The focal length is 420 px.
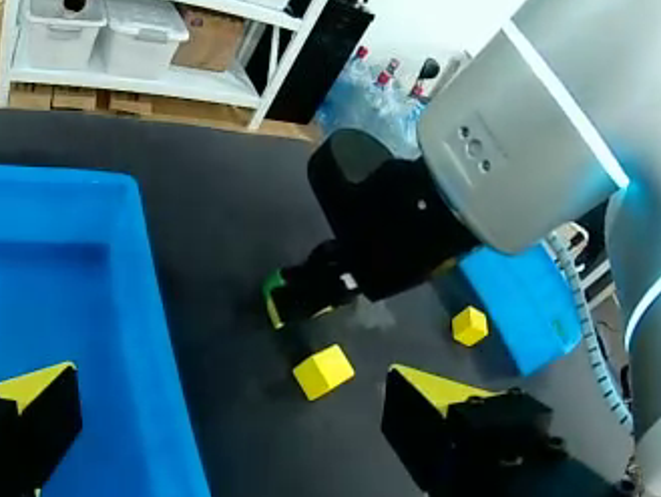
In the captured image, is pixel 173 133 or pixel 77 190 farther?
pixel 173 133

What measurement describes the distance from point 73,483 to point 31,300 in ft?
0.427

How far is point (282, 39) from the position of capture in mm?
1697

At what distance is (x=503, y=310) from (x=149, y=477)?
0.468 meters

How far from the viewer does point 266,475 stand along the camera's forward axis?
0.267 m

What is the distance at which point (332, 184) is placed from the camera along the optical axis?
0.259m

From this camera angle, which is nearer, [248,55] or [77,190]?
[77,190]

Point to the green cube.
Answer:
[272,282]

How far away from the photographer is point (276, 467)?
27.4 centimetres

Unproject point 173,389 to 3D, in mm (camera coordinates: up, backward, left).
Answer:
(-75, -202, 78)

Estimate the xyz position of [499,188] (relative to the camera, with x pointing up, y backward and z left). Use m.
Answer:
(0.025, -0.176, -0.076)

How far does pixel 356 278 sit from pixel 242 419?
0.429 feet

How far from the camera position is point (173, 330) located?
11.60 inches

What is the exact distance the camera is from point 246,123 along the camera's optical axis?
1.861 metres

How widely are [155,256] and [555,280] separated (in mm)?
592

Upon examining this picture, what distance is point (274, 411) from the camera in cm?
30.2

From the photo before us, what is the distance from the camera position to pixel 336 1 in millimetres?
1575

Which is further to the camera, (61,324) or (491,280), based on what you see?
(491,280)
